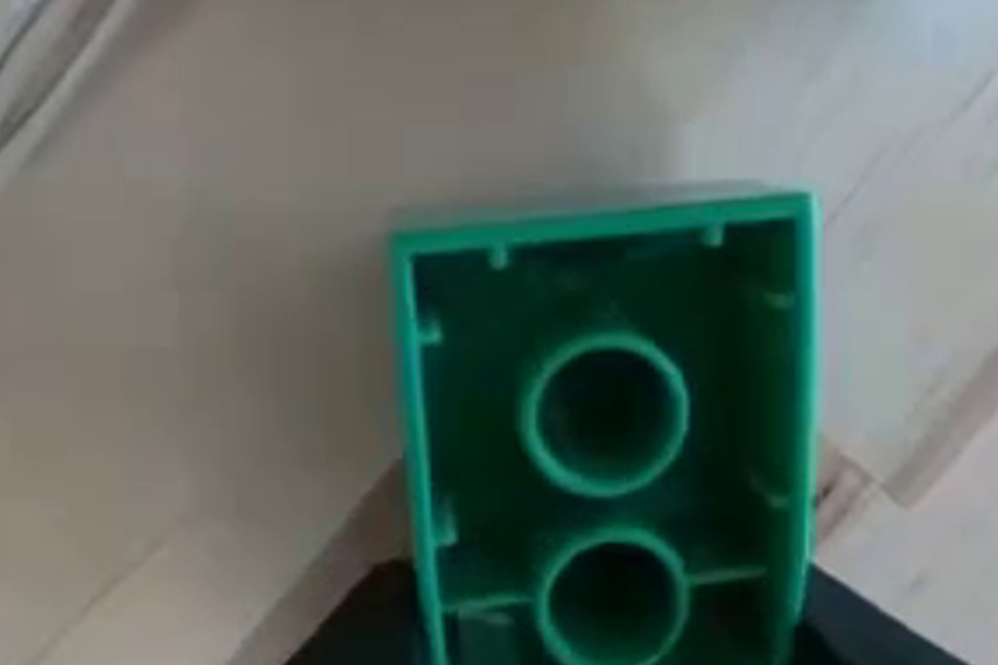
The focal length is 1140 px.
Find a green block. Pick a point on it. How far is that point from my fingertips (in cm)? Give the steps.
Where the fingertips would meet: pixel (592, 612), depth: about 10.9 cm
Green block: pixel (607, 575), depth: about 9.9 cm
Ahead = object depth - fingertip depth = 9.9 - 10.9 = -1.0 cm
Right of the fingertips: about 0.0 cm
Down from the fingertips: about -0.5 cm
Total distance = sqrt(ahead^2 + right^2 + down^2) = sqrt((-1.0)^2 + 0.0^2 + (-0.5)^2) = 1.1 cm
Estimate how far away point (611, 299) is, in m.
0.09
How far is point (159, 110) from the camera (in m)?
0.10
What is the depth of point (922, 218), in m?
0.11
